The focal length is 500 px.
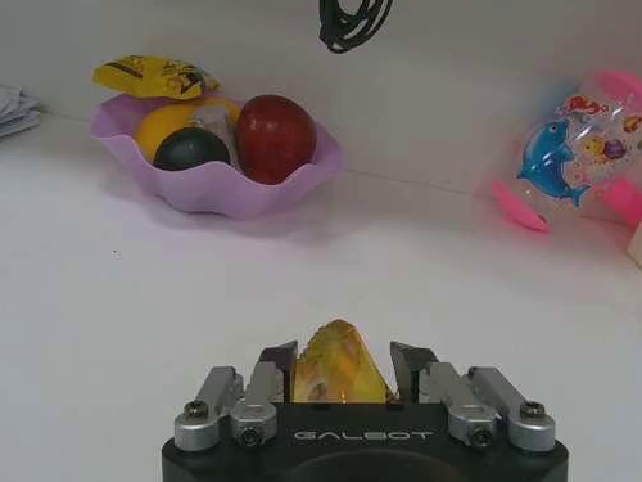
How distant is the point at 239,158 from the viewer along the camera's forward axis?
1.473 ft

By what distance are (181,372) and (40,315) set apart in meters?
0.085

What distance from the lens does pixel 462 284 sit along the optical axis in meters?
0.392

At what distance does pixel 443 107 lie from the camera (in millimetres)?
546

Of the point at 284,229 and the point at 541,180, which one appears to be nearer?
the point at 284,229

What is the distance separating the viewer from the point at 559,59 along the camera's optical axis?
52.4 centimetres

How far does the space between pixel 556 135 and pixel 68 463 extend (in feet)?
1.583

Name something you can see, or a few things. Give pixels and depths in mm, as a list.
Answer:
- small yellow wedge (334, 373): 197 mm
- pink dolphin bottle (577, 144): 480 mm

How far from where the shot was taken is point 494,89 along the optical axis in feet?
1.766

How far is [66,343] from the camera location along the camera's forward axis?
0.252 m

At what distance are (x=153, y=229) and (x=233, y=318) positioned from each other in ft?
0.375

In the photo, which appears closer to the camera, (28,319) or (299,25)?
(28,319)

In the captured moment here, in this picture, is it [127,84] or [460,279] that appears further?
[127,84]

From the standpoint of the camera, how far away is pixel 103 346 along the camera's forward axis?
0.257 meters

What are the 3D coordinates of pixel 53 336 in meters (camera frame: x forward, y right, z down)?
(0.255, -0.137, 0.049)

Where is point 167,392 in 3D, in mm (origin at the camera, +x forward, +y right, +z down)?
(238, -73, 72)

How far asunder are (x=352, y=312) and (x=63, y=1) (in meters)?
0.428

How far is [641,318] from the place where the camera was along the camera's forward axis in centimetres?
40.1
